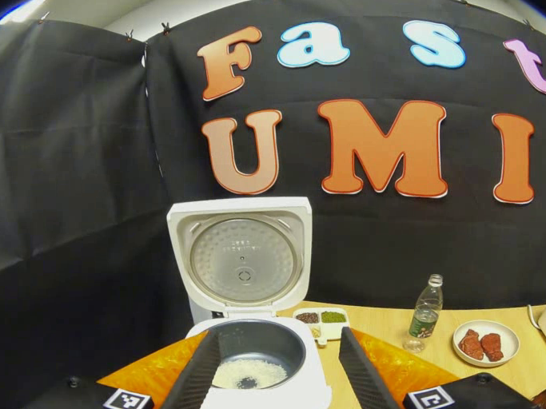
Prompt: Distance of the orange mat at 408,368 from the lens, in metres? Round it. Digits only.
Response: 0.08

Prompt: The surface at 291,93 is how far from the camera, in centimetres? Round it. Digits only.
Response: 72

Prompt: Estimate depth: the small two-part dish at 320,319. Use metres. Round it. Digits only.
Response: 0.63

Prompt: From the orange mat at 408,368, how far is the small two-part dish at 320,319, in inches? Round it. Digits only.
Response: 25

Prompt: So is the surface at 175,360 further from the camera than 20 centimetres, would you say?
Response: no

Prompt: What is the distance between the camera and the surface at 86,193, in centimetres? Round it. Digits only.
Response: 64

